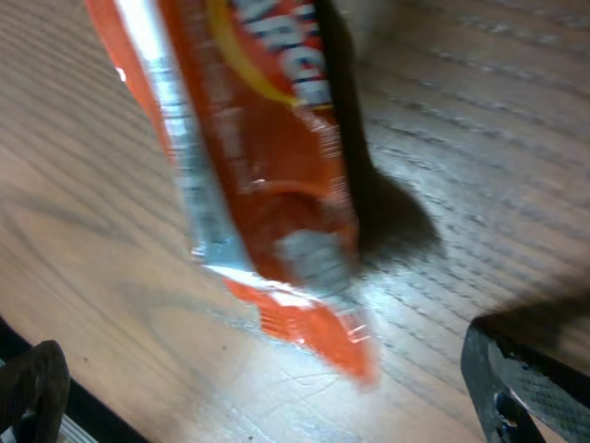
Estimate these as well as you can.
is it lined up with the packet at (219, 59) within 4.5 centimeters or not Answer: No
